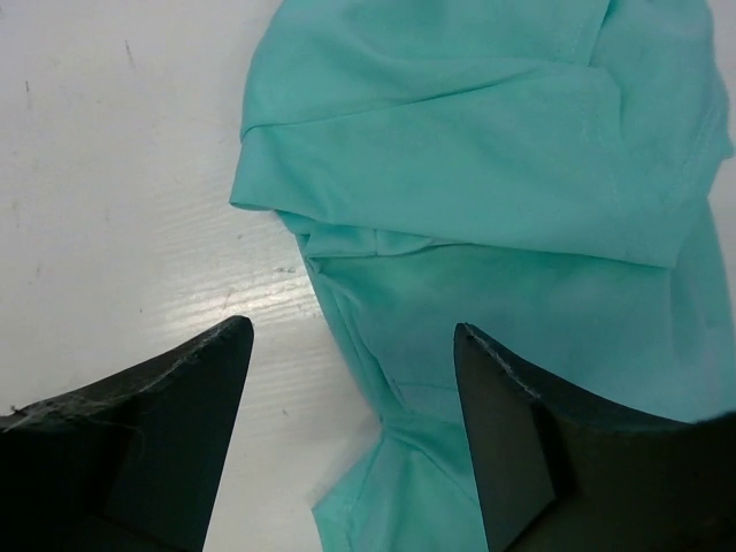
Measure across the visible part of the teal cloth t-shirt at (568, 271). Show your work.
True span ≈ 20.8 cm
Endpoints: (312, 277), (721, 269)
Span in pixels = √((721 - 312)² + (277 - 269)²) = 409 px
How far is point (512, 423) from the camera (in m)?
0.088
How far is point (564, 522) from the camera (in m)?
0.069
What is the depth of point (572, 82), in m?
0.193
